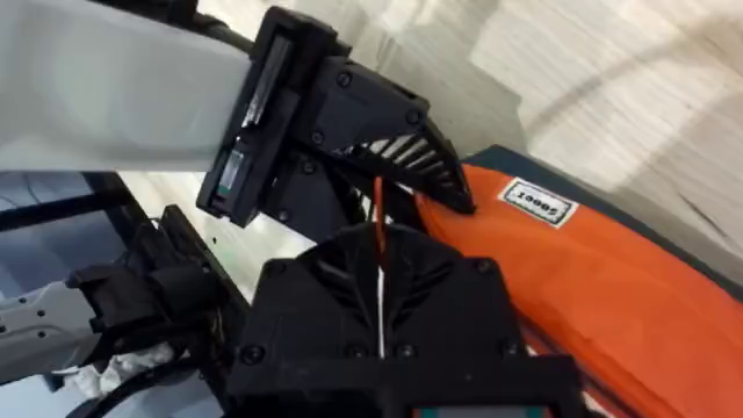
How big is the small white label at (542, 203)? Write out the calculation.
True span: about 3.7 cm
Opposite edges: (507, 186), (569, 217)
Span in the image = sqrt((569 - 507)^2 + (217 - 186)^2) = 69 px
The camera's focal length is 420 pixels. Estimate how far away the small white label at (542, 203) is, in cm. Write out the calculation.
Distance from the camera = focal length * true span / span in the image = 420 * 3.7 / 69 = 22.5 cm
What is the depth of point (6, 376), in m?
0.321
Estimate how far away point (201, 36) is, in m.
0.164
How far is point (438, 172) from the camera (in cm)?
21.1
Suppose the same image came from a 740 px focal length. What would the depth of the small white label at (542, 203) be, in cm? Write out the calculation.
Distance from the camera = focal length * true span / span in the image = 740 * 3.7 / 69 = 39.7 cm
